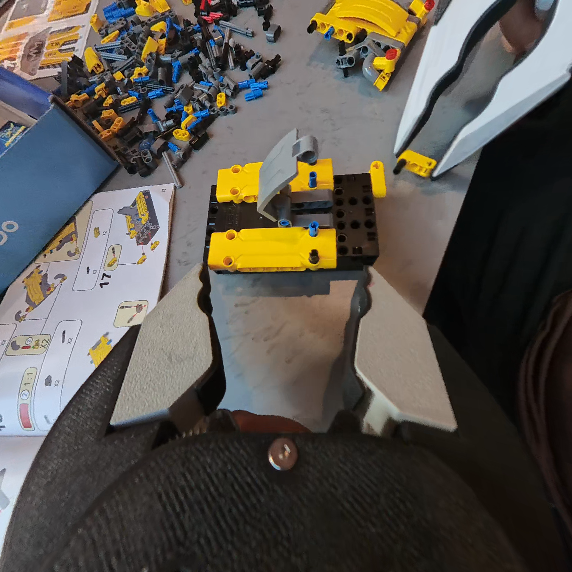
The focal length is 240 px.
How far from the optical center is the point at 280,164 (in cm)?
11.3

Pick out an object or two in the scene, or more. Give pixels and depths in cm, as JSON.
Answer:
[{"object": "blue box", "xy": [46, 185], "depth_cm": 17.4}, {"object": "short yellow connector", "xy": [377, 179], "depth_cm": 14.8}, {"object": "grey curved panel", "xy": [278, 173], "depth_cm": 11.3}, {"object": "open instruction booklet", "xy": [77, 294], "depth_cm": 17.5}]

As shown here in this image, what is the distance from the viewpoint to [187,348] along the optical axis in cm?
7.8

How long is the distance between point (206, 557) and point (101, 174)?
0.836ft

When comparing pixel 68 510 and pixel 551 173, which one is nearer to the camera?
pixel 68 510

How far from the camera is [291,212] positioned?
0.142 m

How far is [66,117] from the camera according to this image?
164 mm

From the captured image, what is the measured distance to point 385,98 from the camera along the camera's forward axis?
195 mm

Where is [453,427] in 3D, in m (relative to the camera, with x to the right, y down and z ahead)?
(0.041, 0.034, 0.058)

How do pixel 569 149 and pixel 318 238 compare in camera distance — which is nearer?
pixel 318 238

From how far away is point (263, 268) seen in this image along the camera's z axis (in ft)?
0.451

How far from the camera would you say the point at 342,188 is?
0.148 m

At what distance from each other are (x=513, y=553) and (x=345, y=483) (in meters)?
0.028

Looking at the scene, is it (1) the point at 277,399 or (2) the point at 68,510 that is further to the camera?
(1) the point at 277,399

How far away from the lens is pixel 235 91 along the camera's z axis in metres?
0.216

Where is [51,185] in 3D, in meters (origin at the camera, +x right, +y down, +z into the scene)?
(-0.172, -0.074, 0.176)

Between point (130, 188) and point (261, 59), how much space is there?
16.5 centimetres

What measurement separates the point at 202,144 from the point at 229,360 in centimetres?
18.0
